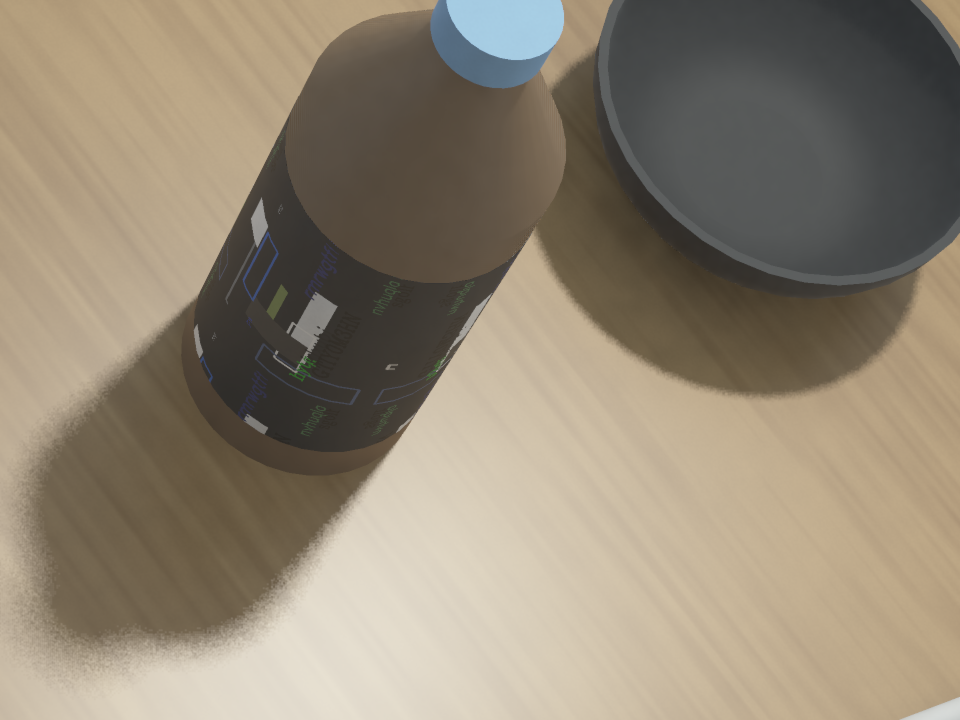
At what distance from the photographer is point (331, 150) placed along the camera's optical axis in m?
0.95

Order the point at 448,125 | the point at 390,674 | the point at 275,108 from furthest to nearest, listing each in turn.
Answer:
the point at 275,108
the point at 390,674
the point at 448,125

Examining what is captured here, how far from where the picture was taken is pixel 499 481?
42.47 inches

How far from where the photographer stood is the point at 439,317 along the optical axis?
98.8 centimetres

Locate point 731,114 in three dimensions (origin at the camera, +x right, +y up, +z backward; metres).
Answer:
(0.077, 0.075, -1.160)

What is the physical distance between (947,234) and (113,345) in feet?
0.81

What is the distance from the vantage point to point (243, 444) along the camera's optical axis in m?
1.05

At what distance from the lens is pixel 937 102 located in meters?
1.16

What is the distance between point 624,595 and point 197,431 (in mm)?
129

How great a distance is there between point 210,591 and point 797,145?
9.79 inches

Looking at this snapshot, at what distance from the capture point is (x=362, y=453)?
1.06 meters

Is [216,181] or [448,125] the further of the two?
[216,181]

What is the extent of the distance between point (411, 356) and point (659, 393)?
0.13 meters

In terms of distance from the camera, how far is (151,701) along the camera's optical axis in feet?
3.33

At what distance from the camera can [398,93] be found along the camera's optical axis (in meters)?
0.94

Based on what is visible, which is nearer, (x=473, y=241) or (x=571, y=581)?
(x=473, y=241)

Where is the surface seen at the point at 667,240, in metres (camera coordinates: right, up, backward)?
(0.054, 0.035, -1.104)
